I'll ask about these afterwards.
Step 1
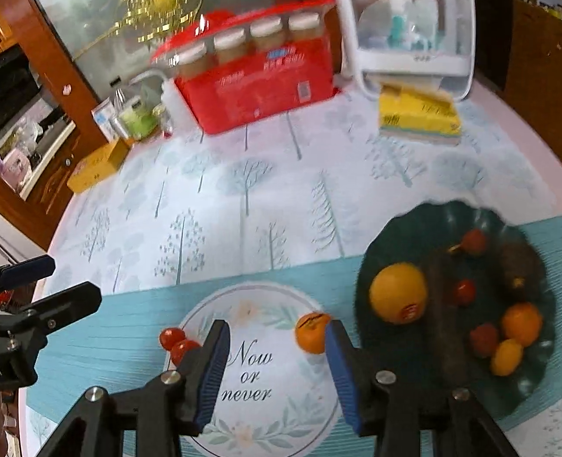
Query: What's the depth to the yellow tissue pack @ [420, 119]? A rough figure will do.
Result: 34 cm.
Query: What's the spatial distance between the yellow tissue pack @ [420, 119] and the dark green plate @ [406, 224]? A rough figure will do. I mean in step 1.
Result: 19 cm.
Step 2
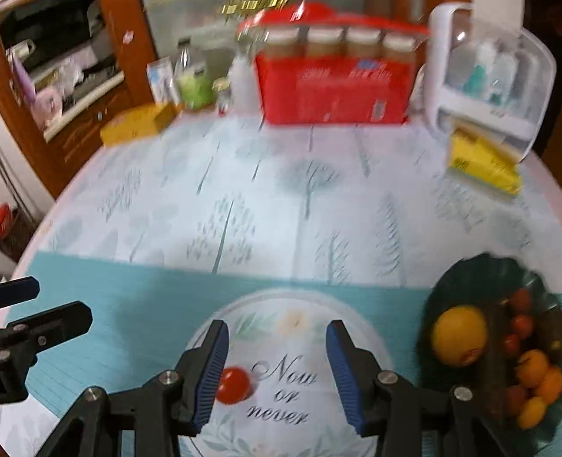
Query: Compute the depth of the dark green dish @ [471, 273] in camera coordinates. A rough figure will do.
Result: 23 cm.
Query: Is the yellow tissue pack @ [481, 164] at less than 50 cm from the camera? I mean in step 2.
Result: Yes.
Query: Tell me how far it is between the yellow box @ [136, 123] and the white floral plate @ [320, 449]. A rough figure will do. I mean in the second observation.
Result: 66 cm.
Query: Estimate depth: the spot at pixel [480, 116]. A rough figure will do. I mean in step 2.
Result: 34 cm.
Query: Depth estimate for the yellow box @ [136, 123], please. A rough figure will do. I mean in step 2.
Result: 51 cm.
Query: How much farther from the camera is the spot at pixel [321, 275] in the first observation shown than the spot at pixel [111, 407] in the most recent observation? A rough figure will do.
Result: 22 cm.
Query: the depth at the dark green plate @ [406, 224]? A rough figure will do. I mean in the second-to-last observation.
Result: 26 cm.
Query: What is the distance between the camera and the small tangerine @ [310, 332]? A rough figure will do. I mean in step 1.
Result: 21 cm.
